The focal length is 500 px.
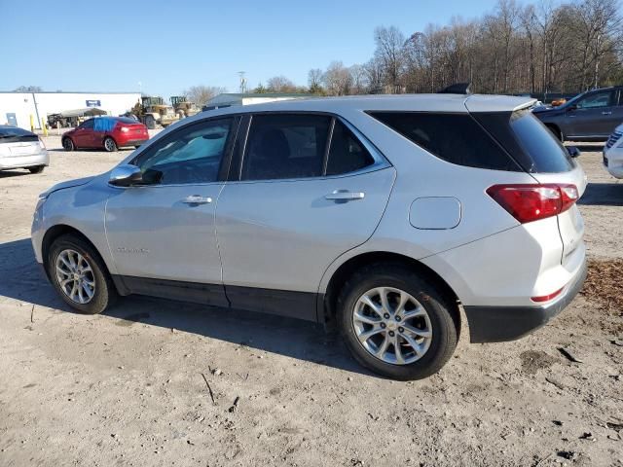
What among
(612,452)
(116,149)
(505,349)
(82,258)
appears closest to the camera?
(612,452)

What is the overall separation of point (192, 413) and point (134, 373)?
74 centimetres

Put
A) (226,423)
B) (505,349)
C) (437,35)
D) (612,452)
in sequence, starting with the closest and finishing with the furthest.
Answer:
(612,452), (226,423), (505,349), (437,35)

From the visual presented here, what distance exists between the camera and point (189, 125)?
158 inches

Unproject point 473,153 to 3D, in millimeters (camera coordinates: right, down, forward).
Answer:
(950, -471, 2943)

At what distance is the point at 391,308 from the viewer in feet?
10.6

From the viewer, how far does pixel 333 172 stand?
3307mm

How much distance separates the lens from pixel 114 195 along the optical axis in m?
4.24

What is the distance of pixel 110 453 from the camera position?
2.73m

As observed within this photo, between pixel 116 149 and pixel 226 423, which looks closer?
pixel 226 423

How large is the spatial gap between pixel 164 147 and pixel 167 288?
1150mm

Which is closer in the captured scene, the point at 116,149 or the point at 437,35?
the point at 116,149

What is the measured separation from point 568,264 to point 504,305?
1.72 ft

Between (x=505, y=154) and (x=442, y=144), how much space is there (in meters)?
0.37

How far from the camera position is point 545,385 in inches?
124

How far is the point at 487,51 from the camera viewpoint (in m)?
76.6

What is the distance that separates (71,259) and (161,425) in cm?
229

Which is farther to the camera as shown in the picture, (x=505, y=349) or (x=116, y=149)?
(x=116, y=149)

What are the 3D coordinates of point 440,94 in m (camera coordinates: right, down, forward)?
(0.91, -0.97, 3.52)

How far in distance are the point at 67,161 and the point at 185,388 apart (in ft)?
60.8

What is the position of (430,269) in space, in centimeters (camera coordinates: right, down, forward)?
(71, 21, 300)

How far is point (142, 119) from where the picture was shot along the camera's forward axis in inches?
2212

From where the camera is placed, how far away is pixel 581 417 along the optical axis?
2.81 metres
